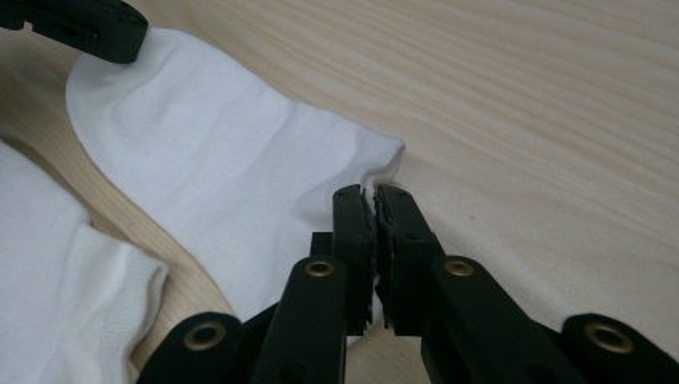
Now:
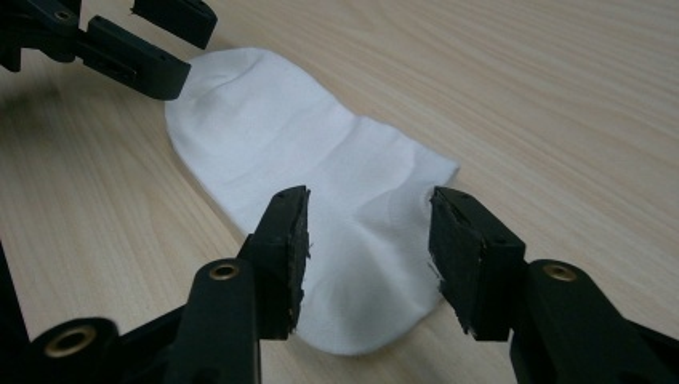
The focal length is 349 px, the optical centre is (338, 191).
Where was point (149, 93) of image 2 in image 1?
moved
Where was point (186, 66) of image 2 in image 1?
moved
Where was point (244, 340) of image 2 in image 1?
on the gripper
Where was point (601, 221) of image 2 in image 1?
hidden
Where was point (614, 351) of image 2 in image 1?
on the gripper
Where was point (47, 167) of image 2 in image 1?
out of view
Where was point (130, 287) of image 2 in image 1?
out of view
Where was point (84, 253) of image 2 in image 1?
out of view
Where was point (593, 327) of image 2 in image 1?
on the gripper
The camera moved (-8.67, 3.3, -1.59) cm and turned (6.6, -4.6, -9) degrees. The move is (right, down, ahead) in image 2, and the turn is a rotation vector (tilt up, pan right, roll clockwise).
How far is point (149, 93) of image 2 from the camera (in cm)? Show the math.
In image 1: it moved, so can't triangulate
Depth ~ 16.1 cm
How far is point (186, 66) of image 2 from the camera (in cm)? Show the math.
In image 1: it moved, so can't triangulate
Depth ~ 15.9 cm
